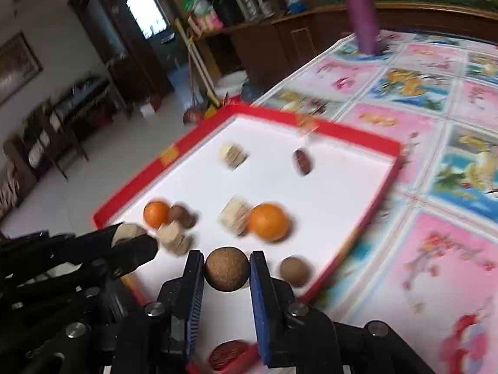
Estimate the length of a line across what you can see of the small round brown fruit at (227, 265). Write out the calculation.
Physical size ≈ 2.0 cm
Edges: (227, 246), (227, 291)
Apparent size = 291 − 246 = 45 px
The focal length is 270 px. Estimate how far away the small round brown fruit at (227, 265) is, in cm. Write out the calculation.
Distance = focal length × physical size / apparent size = 270 × 2.0 / 45 = 12.0 cm
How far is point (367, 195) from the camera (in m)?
0.218
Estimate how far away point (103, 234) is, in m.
0.169
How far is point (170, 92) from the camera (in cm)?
361.5
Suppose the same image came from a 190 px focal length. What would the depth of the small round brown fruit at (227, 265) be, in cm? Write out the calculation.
Distance = focal length × physical size / apparent size = 190 × 2.0 / 45 = 8.4 cm
